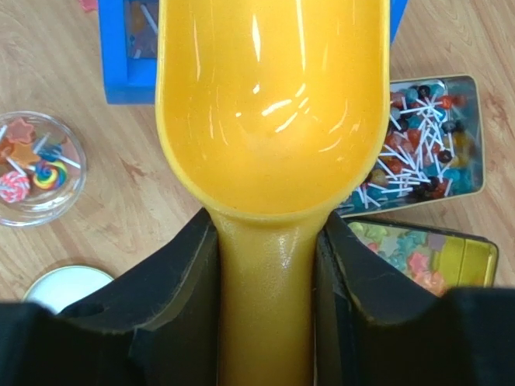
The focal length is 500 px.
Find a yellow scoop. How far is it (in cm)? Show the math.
Location: (249, 168)
Opposite edges: (166, 156), (376, 156)
Size in the image = 376 - 166 = 210 px
True size ≈ 4.8 cm
Depth = focal length * true size / size in the image = 500 * 4.8 / 210 = 11.4 cm
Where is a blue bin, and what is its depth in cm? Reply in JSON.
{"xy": [128, 71], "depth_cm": 25.4}
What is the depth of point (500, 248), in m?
0.541
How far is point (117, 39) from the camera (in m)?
0.240
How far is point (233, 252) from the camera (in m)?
0.113
